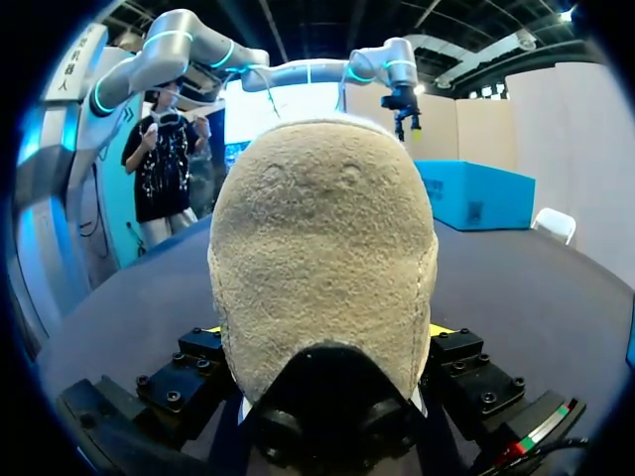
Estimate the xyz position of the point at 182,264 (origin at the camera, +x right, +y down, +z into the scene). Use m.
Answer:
(-0.223, 0.030, 0.253)

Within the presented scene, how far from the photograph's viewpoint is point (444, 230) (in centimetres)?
36.9

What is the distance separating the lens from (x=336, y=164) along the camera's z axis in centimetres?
4.9

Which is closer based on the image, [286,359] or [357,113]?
[286,359]

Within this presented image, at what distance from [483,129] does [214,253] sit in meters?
2.667

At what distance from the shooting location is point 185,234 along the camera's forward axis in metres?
0.400

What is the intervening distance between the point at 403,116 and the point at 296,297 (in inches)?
28.03

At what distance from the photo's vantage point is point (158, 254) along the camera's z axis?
290 millimetres

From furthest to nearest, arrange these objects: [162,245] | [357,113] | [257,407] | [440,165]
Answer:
[357,113] → [440,165] → [162,245] → [257,407]

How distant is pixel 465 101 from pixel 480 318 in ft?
9.047

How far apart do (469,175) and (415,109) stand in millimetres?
315

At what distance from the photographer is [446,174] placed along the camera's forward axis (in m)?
0.384

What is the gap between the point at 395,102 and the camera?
0.511 metres

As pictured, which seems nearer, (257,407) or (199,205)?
(257,407)

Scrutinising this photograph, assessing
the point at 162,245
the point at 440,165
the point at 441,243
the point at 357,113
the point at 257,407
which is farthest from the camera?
the point at 357,113

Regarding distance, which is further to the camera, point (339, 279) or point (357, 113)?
point (357, 113)

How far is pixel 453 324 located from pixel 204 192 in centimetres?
253.2

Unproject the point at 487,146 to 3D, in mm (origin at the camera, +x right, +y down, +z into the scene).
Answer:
(1746, -1094, 1662)

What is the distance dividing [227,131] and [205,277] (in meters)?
1.856

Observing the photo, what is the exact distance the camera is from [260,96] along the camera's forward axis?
1.435m

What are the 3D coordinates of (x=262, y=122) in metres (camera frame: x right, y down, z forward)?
(-0.606, -1.066, 1.538)

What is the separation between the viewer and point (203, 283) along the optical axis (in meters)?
0.208

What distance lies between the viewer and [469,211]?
13.86 inches
